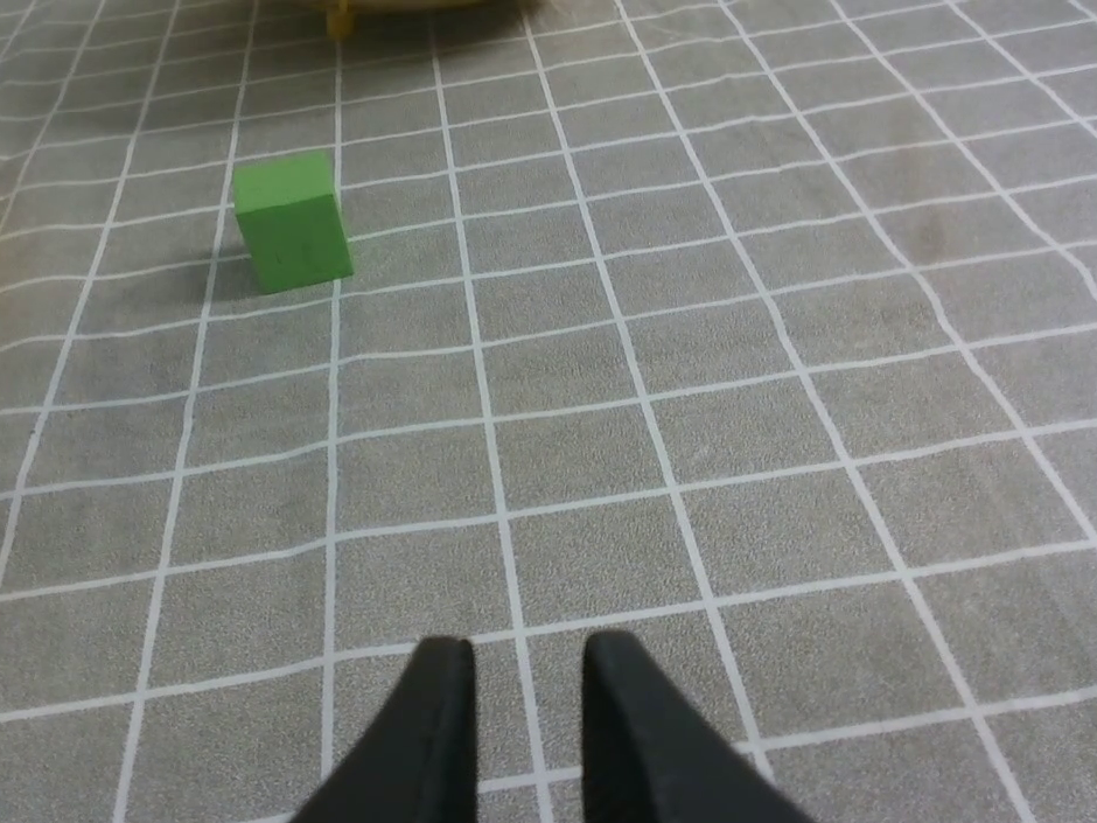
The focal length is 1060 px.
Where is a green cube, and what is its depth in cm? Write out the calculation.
Position in the image: (293, 221)
Edges: (278, 158), (302, 286)
Span in pixels = √((302 - 278)² + (286 - 158)²) = 130 px
Real span ≈ 4.8 cm
Depth = focal length × real span / span in pixels = 1060 × 4.8 / 130 = 39.1 cm
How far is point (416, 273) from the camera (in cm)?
38.6
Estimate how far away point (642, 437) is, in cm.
30.9
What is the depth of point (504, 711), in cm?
24.7
